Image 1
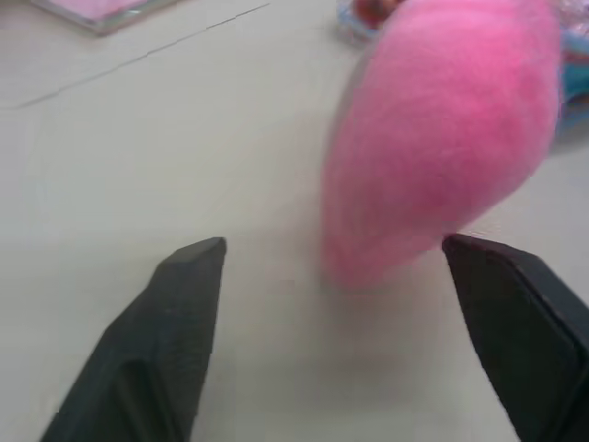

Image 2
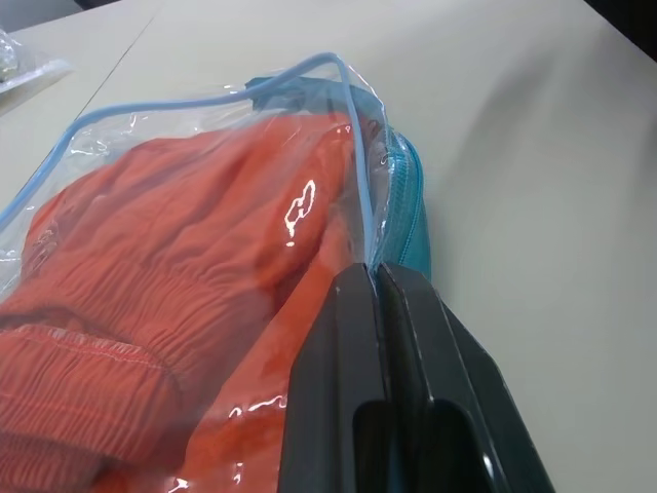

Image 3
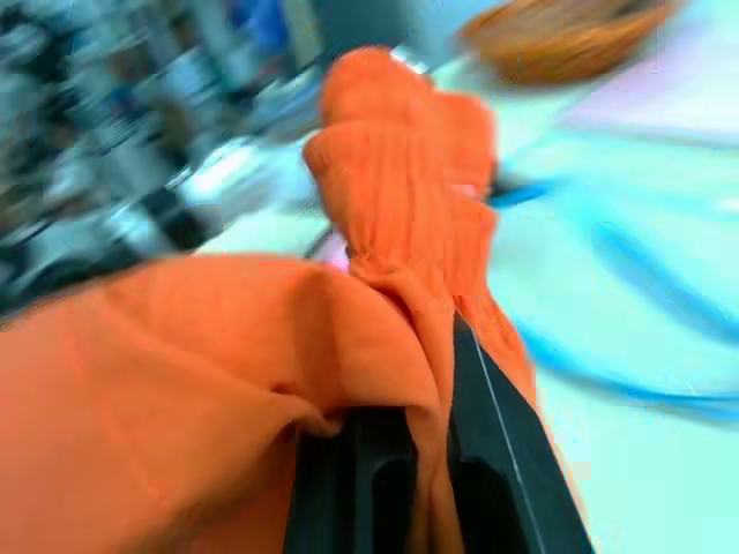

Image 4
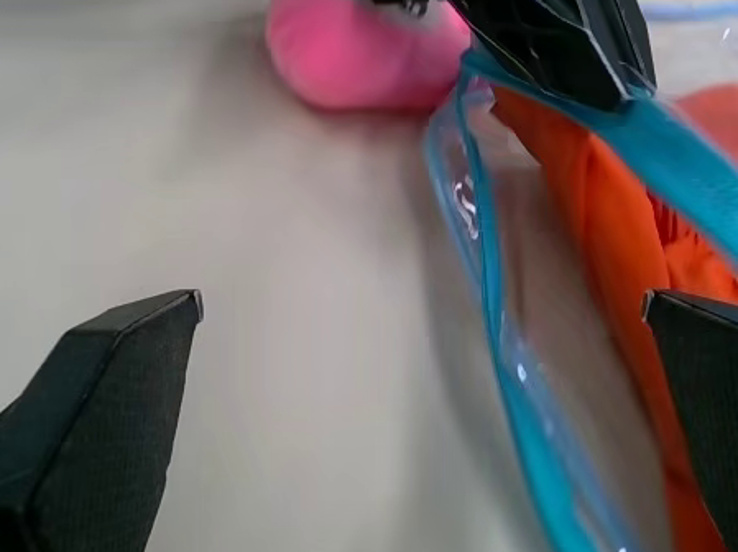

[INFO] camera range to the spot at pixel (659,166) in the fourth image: 137 mm
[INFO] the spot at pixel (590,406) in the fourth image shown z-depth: 175 mm
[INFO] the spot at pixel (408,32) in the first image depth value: 78 mm
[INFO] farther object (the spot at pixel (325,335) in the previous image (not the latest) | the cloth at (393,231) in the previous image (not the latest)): The cloth at (393,231) in the previous image (not the latest)
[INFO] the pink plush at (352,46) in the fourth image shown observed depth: 212 mm
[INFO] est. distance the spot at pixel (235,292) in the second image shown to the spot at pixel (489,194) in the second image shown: 129 mm
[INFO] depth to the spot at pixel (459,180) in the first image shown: 74 mm
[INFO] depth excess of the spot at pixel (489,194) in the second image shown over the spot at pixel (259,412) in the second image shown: 91 mm
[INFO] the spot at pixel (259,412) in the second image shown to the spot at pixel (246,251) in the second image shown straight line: 49 mm
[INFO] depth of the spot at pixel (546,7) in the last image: 133 mm
